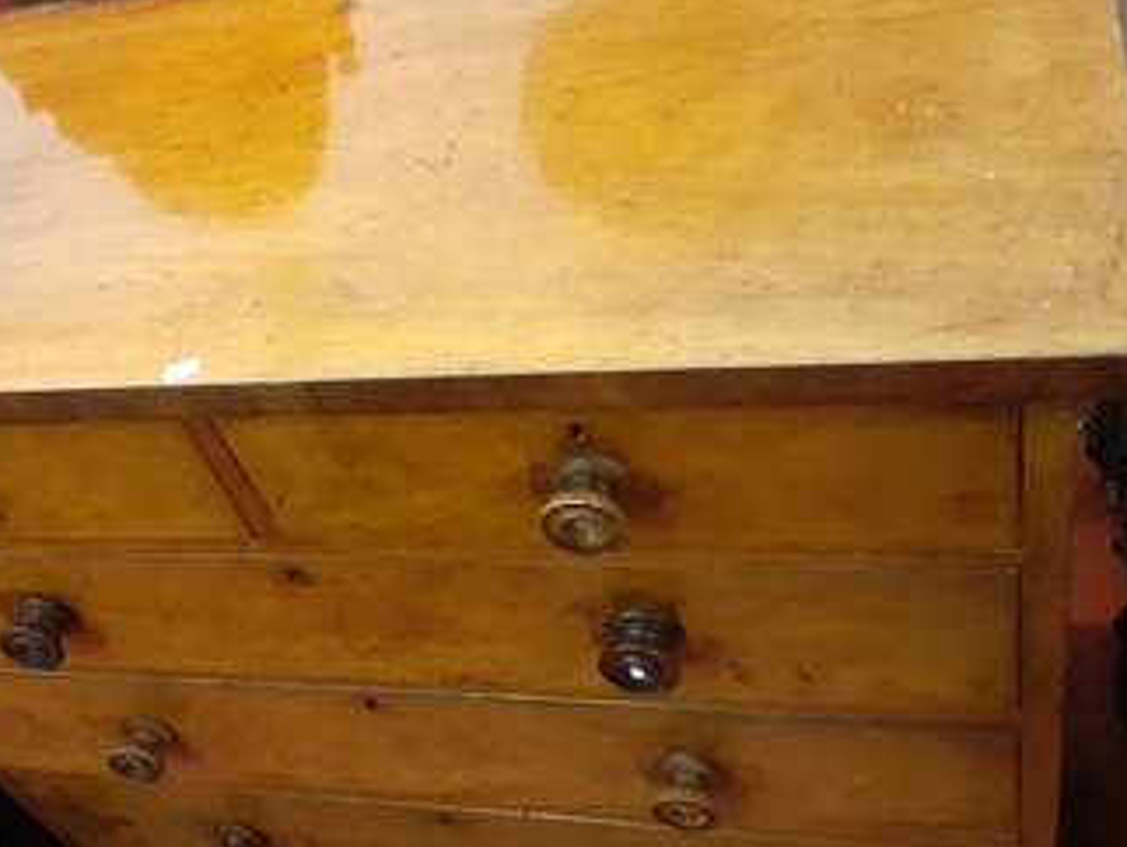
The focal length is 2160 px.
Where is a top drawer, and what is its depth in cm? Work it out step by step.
Position in the image: (642, 477)
Opposite edges: (243, 463), (1013, 484)
Span in pixels = sqrt((1013 - 243)^2 + (484 - 463)^2) = 770 px
Physical span ≈ 54.1 cm
Depth = focal length * physical span / span in pixels = 2160 * 54.1 / 770 = 151.8 cm
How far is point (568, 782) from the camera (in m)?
1.835
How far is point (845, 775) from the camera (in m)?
1.720
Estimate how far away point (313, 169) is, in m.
1.643
